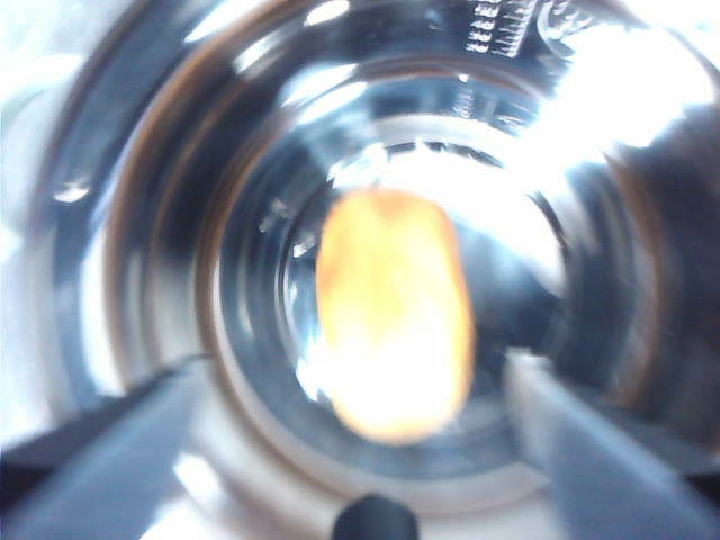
[request] If the gripper moves 5 centimetres in the direction it points, is it still short of the potato seen at x=394, y=300, or not? True or false?
[reply] False
[request] Work out how much the end effector should move sideways and vertically to point at the potato seen at x=394, y=300.
[reply] Approximately 0.8 centimetres right and 0.4 centimetres up.
